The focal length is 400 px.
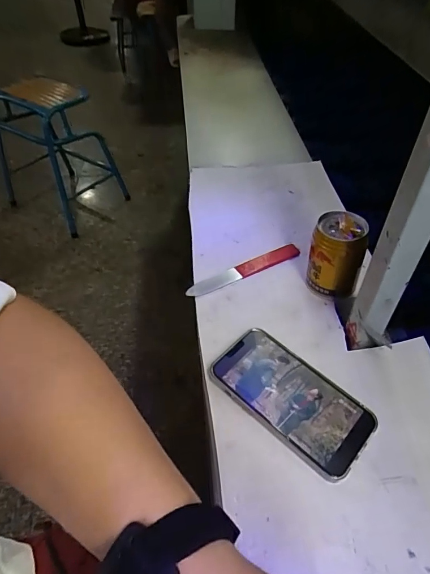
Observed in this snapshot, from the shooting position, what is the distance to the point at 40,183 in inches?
68.88

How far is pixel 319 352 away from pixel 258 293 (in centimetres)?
10.7

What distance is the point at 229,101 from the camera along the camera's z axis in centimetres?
124.7

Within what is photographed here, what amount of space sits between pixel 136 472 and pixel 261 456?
0.179 metres

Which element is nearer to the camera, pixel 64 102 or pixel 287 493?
pixel 287 493

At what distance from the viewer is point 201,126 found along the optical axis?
143.7cm

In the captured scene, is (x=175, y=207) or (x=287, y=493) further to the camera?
(x=175, y=207)

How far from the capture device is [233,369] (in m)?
0.416

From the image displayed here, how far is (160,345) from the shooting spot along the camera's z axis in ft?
4.293

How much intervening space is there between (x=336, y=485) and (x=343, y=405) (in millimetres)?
74

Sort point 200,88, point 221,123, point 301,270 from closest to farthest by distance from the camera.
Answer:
1. point 301,270
2. point 200,88
3. point 221,123

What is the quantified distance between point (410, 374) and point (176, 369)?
933mm

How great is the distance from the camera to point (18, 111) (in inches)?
57.64

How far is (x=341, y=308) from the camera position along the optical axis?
47.8cm

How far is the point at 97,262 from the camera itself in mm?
1564

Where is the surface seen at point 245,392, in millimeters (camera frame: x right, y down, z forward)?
(31, 105, 402)

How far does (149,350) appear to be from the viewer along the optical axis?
1.315 meters

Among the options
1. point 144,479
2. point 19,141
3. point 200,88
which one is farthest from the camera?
point 19,141

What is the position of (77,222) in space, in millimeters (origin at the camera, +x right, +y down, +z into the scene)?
(-555, -265, 1673)

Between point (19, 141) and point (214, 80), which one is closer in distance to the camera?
point (214, 80)

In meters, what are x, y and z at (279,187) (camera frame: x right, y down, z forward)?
(0.110, -0.167, 0.664)

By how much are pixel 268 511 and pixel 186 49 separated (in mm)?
1190

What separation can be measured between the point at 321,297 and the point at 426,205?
0.206m
